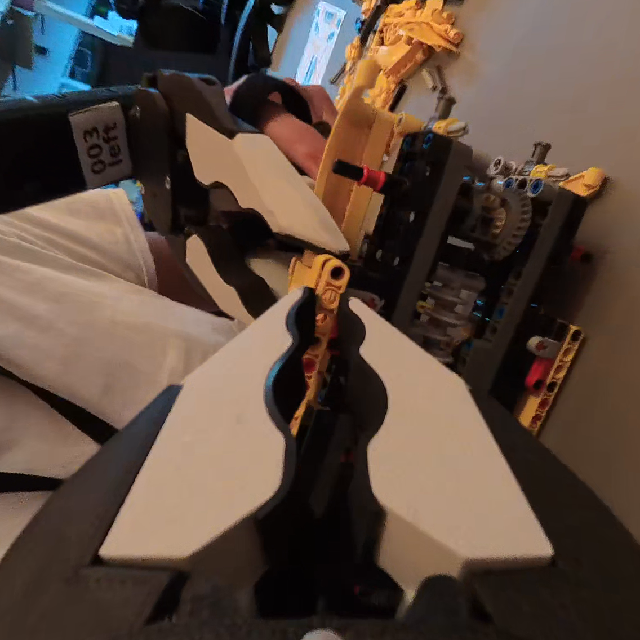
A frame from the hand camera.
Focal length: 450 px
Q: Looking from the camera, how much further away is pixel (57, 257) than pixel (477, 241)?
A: 237 millimeters
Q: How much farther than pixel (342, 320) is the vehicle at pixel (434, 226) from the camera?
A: 30 millimeters
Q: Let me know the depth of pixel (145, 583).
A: 59 millimeters
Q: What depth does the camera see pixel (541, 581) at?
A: 58 millimeters
